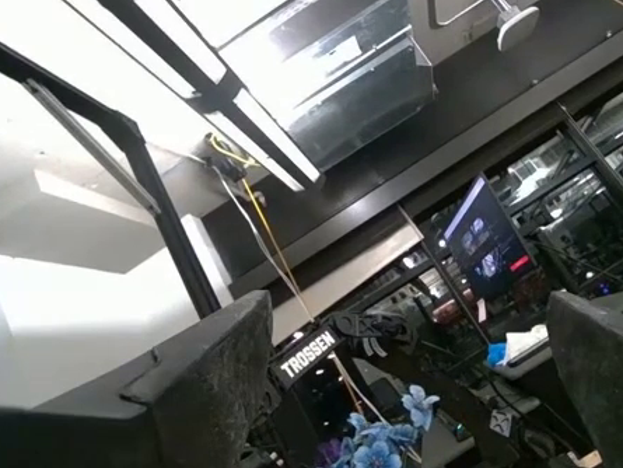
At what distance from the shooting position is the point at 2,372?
303.0 centimetres

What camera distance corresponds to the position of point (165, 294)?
398.6cm

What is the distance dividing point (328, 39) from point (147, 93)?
119.9 cm

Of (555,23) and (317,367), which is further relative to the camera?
(555,23)

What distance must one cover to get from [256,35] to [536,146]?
247.1cm

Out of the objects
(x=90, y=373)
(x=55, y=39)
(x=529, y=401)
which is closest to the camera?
(x=529, y=401)

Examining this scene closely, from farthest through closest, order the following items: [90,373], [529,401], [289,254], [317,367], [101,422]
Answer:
[289,254] → [90,373] → [529,401] → [317,367] → [101,422]

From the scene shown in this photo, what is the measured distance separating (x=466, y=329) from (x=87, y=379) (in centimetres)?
275.1

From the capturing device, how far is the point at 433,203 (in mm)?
3638

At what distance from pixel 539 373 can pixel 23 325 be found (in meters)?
3.21

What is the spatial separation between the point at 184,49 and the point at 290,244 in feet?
7.74

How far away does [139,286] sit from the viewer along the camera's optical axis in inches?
161.66

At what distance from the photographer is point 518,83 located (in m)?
3.47

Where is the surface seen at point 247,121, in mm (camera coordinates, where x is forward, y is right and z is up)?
(2106, -280, 509)

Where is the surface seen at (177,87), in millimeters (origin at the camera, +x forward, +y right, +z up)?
(1774, -492, 547)

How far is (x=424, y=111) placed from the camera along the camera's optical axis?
12.019ft

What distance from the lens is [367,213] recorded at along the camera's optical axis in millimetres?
3675

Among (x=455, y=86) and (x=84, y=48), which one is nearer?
(x=84, y=48)

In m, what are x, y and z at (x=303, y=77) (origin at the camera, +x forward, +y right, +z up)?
(2.773, -0.041, 0.943)

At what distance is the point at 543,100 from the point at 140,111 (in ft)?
9.68

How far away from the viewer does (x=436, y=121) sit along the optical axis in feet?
11.89

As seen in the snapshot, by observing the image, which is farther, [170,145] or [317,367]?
[170,145]

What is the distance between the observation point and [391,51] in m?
2.90
